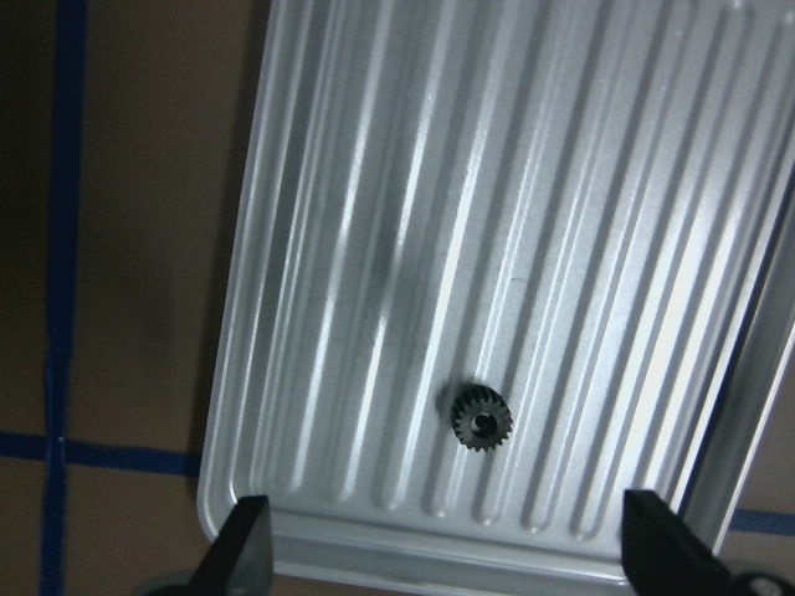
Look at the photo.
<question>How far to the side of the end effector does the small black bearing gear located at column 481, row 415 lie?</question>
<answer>1.8 centimetres to the right</answer>
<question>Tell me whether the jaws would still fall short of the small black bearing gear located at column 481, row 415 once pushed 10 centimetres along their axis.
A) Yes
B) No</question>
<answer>B</answer>
